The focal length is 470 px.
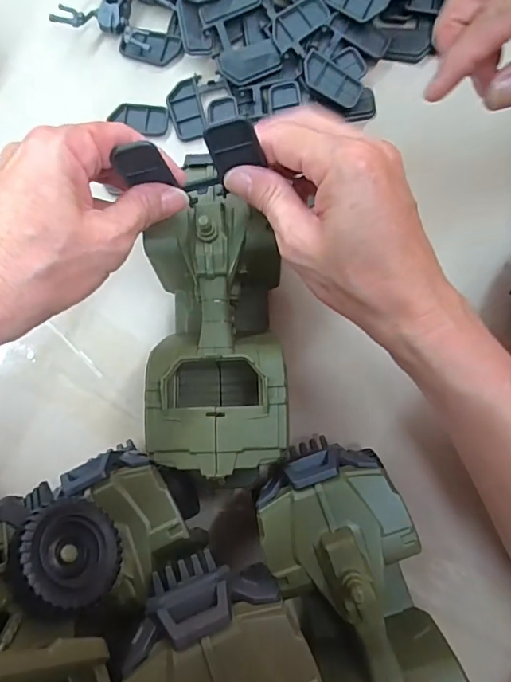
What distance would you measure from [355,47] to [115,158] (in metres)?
0.218

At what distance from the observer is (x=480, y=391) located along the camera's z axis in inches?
7.94

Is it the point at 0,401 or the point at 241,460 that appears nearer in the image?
the point at 241,460

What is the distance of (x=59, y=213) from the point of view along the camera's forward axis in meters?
0.187

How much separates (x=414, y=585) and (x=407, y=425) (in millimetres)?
102

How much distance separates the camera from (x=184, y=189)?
239 mm

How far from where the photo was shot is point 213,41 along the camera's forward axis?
336 millimetres

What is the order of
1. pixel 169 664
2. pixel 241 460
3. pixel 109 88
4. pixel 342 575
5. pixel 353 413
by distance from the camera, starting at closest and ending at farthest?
pixel 169 664 < pixel 342 575 < pixel 241 460 < pixel 353 413 < pixel 109 88

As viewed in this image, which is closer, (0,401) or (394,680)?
(394,680)

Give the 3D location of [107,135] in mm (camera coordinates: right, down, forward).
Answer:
(-66, -92, 209)

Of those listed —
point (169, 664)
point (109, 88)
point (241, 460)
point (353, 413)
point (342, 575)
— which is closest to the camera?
point (169, 664)

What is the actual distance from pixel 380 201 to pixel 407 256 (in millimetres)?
26

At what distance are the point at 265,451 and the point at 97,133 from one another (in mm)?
174

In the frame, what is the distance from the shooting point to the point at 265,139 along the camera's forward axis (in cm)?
21.9

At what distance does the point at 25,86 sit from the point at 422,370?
0.356 metres

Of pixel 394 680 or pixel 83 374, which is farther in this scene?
pixel 83 374

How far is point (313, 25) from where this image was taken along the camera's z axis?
13.01 inches

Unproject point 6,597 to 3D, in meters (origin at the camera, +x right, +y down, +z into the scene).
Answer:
(-0.096, 0.099, 0.181)

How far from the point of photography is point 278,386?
0.839ft

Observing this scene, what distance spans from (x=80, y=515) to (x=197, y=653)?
74mm

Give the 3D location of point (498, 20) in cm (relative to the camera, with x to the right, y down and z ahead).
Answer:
(10.1, -13.4, 19.6)

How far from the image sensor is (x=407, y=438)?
30.8cm

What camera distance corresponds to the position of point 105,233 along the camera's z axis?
7.82 inches
